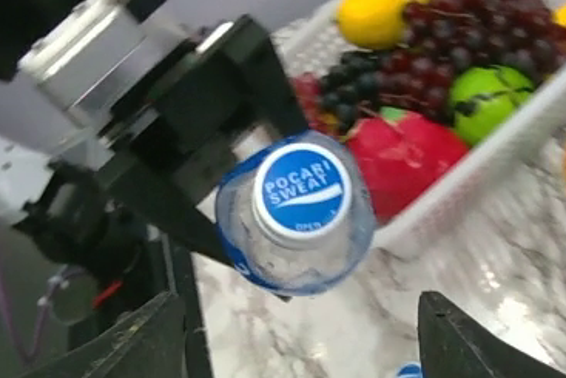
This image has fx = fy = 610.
Prompt: Suppose the blue-labelled bottle at (295,218) and the small blue cap at (407,375) switched positions. On which side of the small blue cap at (407,375) would the blue-labelled bottle at (295,218) then be, left or right?
A: right
B: left
Response: A

Prompt: Tearing strips off a print of this image starting at its bottom, which of the small blue cap at (407,375) or the blue-labelled bottle at (295,218) is torn away first?
A: the blue-labelled bottle
B: the small blue cap
Response: B

Prompt: Which gripper side, left or right, should face the small blue cap at (407,375) for a sideways push, as the camera sees it?
A: right
B: left
Response: A

Prompt: Picture a shutter sliding down over the image from the top. Which gets covered first: the blue-labelled bottle at (295,218) or the small blue cap at (407,375)?
A: the blue-labelled bottle
B: the small blue cap
Response: A

Prompt: By the rule that equal-sized things look smaller with distance, which of two equal-sized objects at these positions would seem largest, the blue-labelled bottle at (295,218) or the small blue cap at (407,375)?
A: the blue-labelled bottle
B: the small blue cap
Response: A

